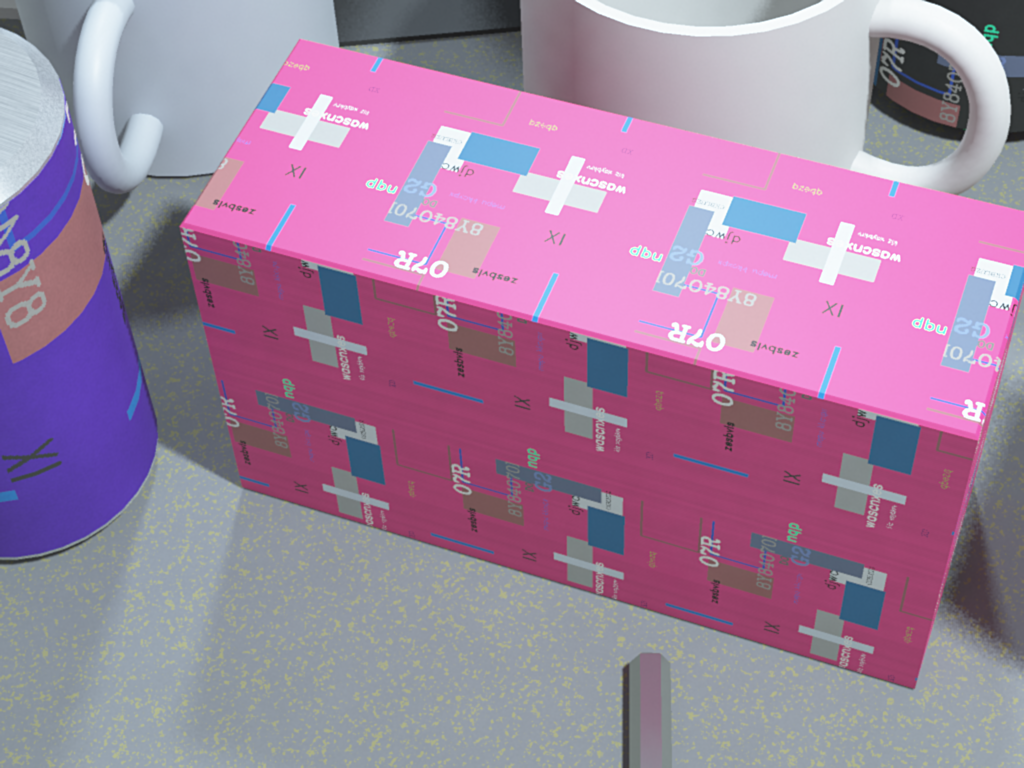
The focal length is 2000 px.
### Tell me the distance from the viewpoint to the surface at (905, 370).
About 39 centimetres.

### Give the 3D distance separating the box at (607, 350) and the mug at (166, 75).
About 19 centimetres.

### Depth estimate for the mug at (166, 75), please.
About 53 centimetres.

### Give me the depth of the box at (607, 350).
About 40 centimetres.

### what depth is the surface at (499, 477) at
About 45 centimetres.

### How far away does the surface at (874, 295) sit from the point where this was shot?
About 41 centimetres.

### Taking the surface at (890, 426) as the reference, how far behind it is the surface at (514, 708) in depth?
About 7 centimetres.

### Q: distance between the surface at (905, 370) and the surface at (259, 541)?
About 17 centimetres.

